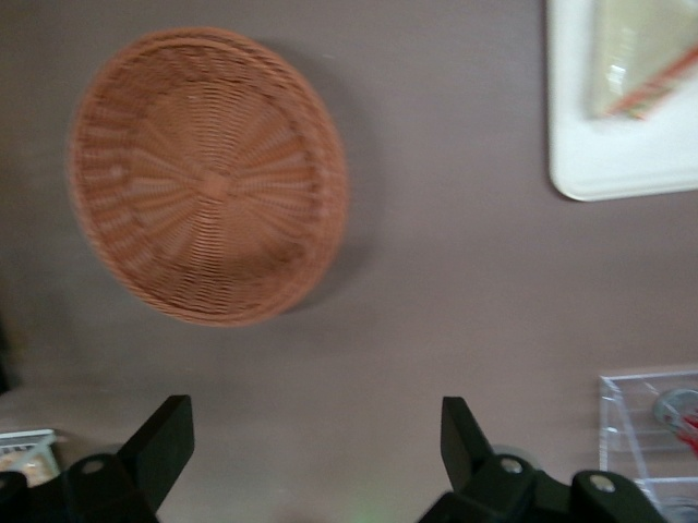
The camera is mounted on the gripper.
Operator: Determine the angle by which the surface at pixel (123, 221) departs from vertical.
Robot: 40°
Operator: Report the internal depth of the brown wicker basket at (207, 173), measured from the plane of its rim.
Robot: 2 inches
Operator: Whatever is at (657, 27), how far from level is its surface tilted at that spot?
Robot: 0°
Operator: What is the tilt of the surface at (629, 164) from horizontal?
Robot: 1°
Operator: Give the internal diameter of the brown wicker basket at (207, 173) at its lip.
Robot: 11 inches
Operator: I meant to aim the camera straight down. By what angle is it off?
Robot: 17°
